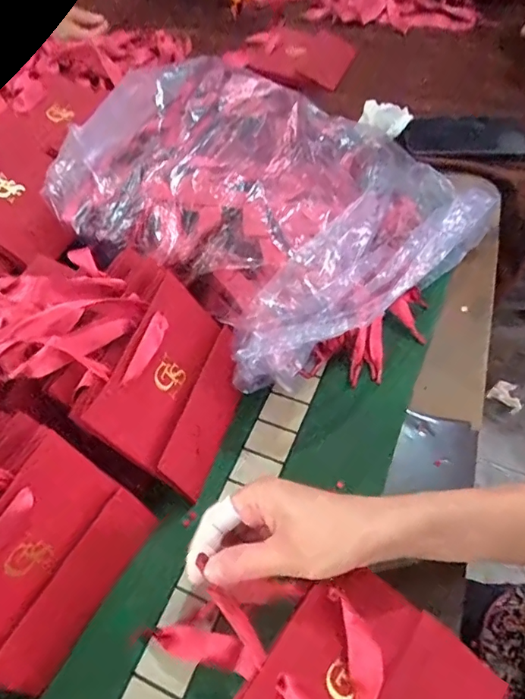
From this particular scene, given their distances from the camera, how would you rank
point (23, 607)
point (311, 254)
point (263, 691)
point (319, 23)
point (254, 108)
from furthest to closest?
point (319, 23) → point (254, 108) → point (311, 254) → point (23, 607) → point (263, 691)

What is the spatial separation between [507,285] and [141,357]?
0.809 metres

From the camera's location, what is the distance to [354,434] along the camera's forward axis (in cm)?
45.7

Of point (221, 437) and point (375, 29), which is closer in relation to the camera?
point (221, 437)

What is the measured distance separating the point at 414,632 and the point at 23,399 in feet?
1.040

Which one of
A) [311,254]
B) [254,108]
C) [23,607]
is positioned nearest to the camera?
[23,607]

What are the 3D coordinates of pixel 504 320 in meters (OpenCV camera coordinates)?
(0.518, -0.062, 1.076)

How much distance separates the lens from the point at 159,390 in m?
0.397

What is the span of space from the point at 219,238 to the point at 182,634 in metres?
0.316

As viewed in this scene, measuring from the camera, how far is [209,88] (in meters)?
0.525

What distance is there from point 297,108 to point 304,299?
0.981 ft

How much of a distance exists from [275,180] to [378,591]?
0.358 metres

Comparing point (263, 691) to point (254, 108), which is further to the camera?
point (254, 108)

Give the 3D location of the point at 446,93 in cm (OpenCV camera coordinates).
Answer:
(33.4, -46.5, 91.5)

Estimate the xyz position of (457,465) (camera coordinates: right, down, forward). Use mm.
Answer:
(168, 99, 432)

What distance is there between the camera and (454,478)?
428mm

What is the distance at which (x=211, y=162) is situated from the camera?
48.3 centimetres

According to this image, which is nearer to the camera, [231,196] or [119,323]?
[119,323]

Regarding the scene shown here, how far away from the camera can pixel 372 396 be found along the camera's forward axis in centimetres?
47.4

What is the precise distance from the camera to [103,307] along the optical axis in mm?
380

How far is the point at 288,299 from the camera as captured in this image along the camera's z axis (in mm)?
432

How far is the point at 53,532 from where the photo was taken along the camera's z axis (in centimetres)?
35.6

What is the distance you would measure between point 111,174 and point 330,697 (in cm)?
45.7
